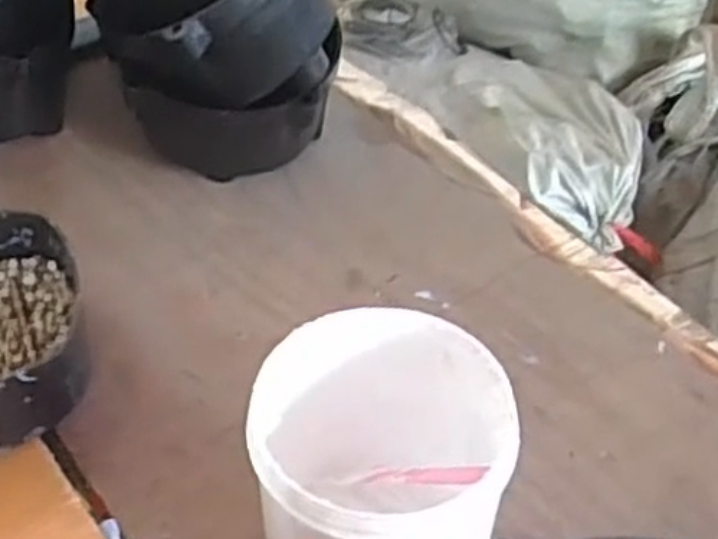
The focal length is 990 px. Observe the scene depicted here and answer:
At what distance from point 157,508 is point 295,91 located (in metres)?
0.235

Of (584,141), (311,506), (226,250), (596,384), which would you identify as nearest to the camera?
(311,506)

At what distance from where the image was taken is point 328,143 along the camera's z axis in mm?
627

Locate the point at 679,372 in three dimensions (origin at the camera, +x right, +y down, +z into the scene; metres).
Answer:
(0.158, 0.052, 0.498)

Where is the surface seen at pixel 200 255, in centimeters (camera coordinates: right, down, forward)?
(-9.1, -0.8, 56.0)

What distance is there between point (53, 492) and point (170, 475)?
5.4cm

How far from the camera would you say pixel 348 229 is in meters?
0.576

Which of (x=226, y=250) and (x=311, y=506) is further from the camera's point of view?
(x=226, y=250)

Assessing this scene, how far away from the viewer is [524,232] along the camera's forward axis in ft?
1.882

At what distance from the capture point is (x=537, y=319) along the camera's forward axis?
52.3cm

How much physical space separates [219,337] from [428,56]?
107.8 cm

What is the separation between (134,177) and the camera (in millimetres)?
605

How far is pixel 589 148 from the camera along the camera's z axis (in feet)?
4.462

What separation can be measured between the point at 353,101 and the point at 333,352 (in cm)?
31.7

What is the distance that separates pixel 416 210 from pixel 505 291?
0.079 metres

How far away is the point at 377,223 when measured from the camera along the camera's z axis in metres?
0.578

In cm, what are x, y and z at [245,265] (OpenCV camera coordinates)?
(-6.5, -0.2, 55.8)

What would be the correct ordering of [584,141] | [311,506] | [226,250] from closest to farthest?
[311,506]
[226,250]
[584,141]

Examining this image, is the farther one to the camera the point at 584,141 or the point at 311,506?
the point at 584,141

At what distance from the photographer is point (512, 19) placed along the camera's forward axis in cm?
158.6

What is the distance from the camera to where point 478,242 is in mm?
565

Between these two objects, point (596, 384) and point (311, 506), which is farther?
point (596, 384)

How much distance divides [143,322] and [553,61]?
1.150m
